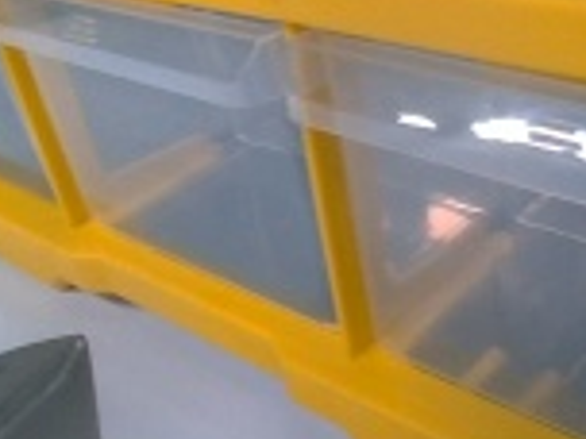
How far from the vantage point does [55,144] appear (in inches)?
10.65

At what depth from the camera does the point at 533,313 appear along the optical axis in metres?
0.16

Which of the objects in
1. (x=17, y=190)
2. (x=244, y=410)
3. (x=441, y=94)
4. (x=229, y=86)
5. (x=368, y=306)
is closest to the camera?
(x=441, y=94)

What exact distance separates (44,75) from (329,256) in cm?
11.4

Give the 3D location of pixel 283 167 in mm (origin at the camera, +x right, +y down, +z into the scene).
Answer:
(-1, -12, 198)

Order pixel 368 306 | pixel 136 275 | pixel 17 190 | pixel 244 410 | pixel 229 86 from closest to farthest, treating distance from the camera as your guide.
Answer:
pixel 229 86 → pixel 368 306 → pixel 244 410 → pixel 136 275 → pixel 17 190

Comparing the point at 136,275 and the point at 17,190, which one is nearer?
the point at 136,275

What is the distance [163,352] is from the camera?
0.26 metres

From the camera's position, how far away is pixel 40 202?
304 millimetres

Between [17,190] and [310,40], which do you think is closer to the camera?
[310,40]

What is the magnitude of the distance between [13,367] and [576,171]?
8.1cm

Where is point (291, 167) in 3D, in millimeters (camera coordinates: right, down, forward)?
(0, -11, 196)

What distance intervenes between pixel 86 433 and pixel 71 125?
181mm

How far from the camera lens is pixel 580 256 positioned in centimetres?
14.7

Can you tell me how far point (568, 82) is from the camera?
122mm

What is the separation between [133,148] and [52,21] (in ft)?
0.14

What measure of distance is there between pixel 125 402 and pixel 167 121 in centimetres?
8.0

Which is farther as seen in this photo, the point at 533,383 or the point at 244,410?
the point at 244,410

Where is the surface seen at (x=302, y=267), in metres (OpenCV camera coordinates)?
(0.003, 0.012, 0.212)

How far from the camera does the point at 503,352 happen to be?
6.79 inches

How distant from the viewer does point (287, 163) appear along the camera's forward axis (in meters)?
0.20

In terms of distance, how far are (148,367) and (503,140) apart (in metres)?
0.16

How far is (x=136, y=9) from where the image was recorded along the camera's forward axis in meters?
0.19
